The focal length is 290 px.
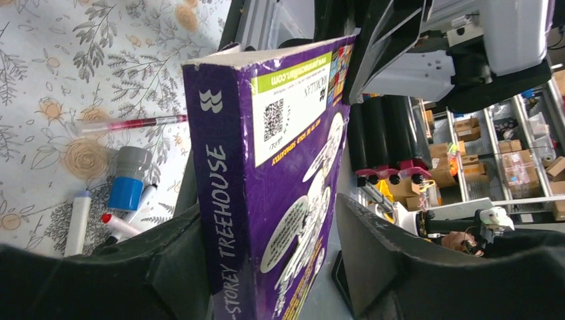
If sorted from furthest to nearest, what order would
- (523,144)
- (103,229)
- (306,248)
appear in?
(523,144) → (103,229) → (306,248)

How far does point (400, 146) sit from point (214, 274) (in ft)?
2.29

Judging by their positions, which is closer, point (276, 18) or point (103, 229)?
point (103, 229)

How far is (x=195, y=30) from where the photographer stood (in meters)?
0.44

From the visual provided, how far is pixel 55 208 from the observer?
25.5 cm

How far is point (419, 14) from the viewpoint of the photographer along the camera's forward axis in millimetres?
190

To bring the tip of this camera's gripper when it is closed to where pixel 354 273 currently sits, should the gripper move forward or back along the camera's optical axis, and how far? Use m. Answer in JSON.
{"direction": "back", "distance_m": 0.034}

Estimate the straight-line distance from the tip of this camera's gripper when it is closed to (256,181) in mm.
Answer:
60

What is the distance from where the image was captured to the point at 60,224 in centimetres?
25.5

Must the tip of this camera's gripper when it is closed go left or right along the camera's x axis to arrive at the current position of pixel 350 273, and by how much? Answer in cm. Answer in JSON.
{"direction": "right", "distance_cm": 3.0}

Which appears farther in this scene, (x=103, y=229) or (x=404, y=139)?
(x=404, y=139)

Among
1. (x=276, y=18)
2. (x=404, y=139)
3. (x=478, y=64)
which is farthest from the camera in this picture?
(x=404, y=139)

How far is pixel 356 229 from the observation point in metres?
0.11

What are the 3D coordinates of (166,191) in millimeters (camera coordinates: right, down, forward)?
(-142, 35, 347)

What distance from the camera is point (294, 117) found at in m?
0.11

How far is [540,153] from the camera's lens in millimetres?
3025

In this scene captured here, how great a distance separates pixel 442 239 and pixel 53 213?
1071 millimetres

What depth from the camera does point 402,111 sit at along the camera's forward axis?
2.440ft

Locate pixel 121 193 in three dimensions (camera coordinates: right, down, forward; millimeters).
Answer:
(-160, 30, 280)

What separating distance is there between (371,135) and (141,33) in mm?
599

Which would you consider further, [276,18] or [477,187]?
[477,187]

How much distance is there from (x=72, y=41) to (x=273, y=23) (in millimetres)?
422

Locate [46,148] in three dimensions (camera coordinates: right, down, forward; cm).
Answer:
(-21.6, -1.3, 25.8)

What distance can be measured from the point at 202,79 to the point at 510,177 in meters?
3.87

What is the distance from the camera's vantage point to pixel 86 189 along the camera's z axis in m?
0.28

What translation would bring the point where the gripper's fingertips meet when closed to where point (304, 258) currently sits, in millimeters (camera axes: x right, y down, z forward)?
(15, 41, 30)

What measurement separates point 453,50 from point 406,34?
285 mm
